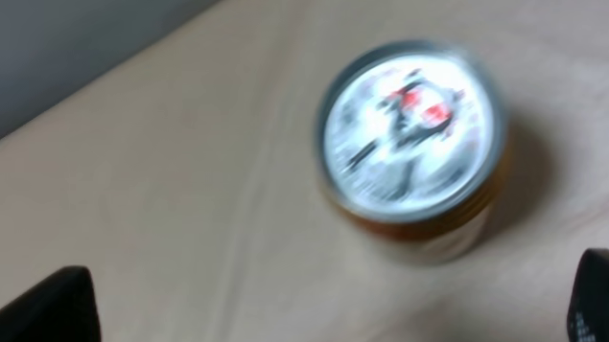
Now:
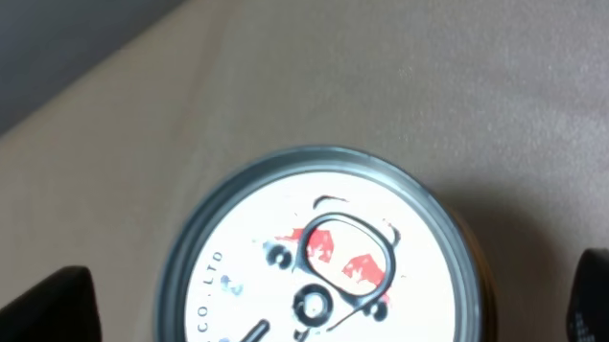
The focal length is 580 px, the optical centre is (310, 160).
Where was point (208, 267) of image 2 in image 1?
[340, 112]
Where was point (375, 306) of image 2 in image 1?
[440, 134]
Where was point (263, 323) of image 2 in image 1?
[372, 143]
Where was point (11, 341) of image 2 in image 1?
on the gripper
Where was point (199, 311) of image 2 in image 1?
[334, 136]
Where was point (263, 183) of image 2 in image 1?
[374, 64]
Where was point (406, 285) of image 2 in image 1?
[461, 123]
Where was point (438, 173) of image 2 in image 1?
hidden
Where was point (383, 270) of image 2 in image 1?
[447, 115]
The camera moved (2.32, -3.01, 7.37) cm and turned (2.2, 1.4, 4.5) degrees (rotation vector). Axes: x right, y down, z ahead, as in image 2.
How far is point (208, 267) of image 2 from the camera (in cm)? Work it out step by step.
Same point in image 1: (340, 112)
Lens distortion: small
Without the rotation = (340, 112) rotated by (-2.2, -1.4, -4.5) degrees = (323, 133)
Parallax in y = 133 - 267 = -134 px
Pixels from centre = 133 - 160 = -27 px
Depth = (focal length × move down - pixels from centre × move ahead) / parallax = (580 × (-3.01) - (-27) × 7.37) / (-134) = (-1745.8 - (-198.99)) / (-134) = -1546.81 / (-134) = 11.5 cm
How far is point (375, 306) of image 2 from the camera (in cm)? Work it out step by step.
Same point in image 1: (440, 134)
Lens distortion: small
Without the rotation = (440, 134) rotated by (-2.2, -1.4, -4.5) degrees = (423, 147)
Parallax in y = 147 - 306 = -159 px
Pixels from centre = 147 - 160 = -13 px
Depth = (focal length × move down - pixels from centre × move ahead) / parallax = (580 × (-3.01) - (-13) × 7.37) / (-159) = (-1745.8 - (-95.81)) / (-159) = -1649.99 / (-159) = 10.4 cm
